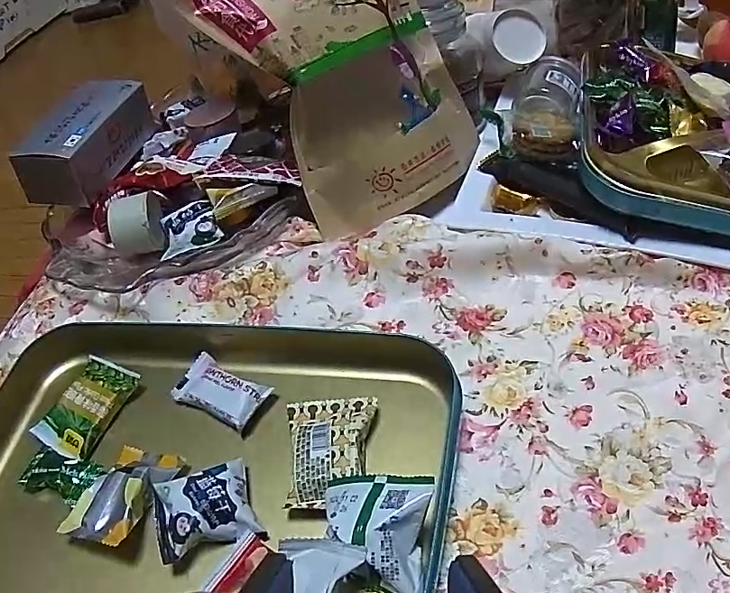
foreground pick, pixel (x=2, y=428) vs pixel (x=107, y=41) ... Pixel (x=2, y=428)
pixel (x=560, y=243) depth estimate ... 41.9 cm
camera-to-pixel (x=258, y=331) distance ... 39.6 cm
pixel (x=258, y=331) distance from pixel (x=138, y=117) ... 30.1 cm
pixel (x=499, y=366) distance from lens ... 38.3 cm
